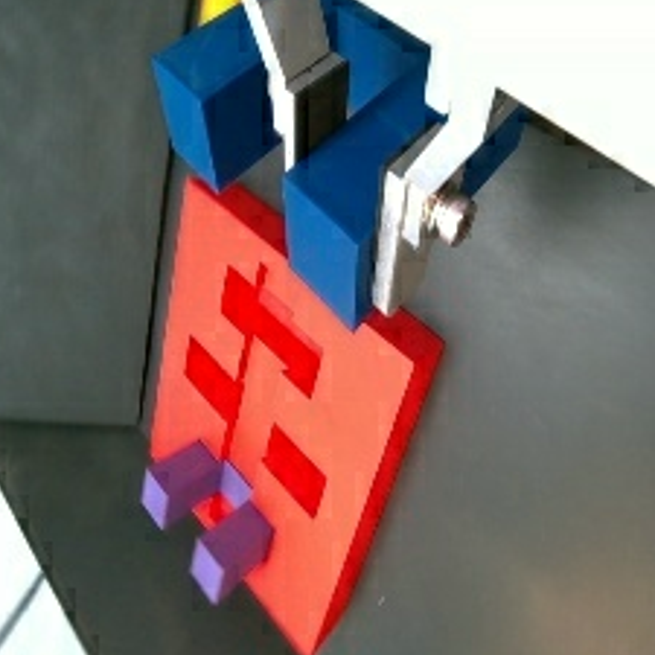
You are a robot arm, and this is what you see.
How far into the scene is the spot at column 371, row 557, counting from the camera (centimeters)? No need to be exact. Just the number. 39
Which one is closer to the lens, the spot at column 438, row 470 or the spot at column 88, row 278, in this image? spot at column 438, row 470
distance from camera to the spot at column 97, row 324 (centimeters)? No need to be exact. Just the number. 52
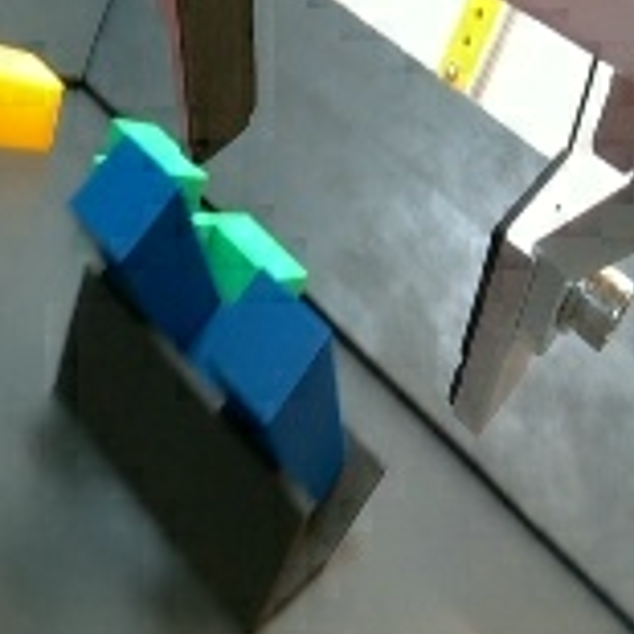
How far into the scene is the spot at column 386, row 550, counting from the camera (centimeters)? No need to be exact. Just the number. 31
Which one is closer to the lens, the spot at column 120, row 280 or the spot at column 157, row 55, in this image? spot at column 120, row 280
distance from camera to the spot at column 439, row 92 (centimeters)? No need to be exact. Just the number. 55
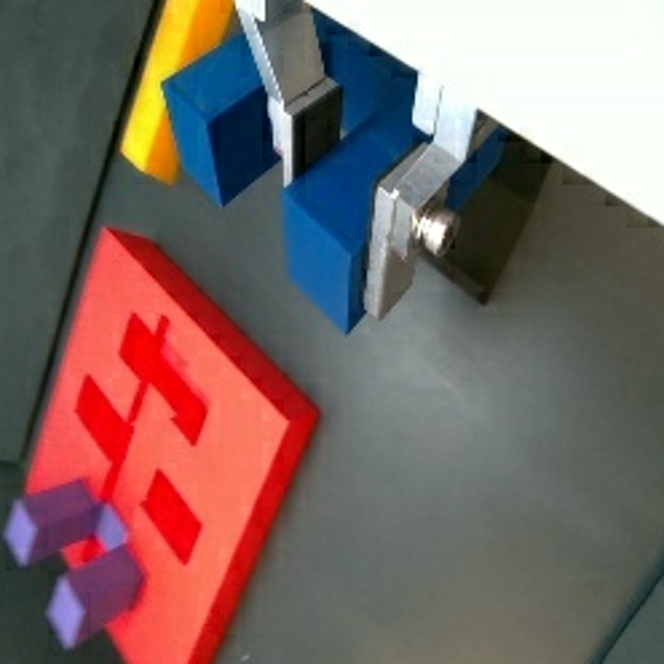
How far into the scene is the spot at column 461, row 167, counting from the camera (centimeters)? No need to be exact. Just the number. 16
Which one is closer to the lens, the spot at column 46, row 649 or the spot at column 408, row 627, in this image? spot at column 408, row 627
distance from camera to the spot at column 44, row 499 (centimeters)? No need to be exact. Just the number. 35
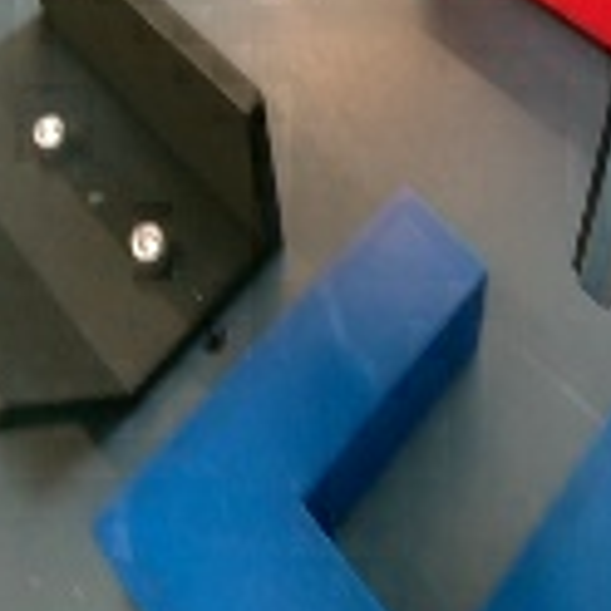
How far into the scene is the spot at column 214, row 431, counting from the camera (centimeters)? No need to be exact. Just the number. 18
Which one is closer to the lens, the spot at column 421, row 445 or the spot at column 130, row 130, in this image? spot at column 421, row 445
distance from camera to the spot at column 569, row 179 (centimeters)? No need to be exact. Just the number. 24
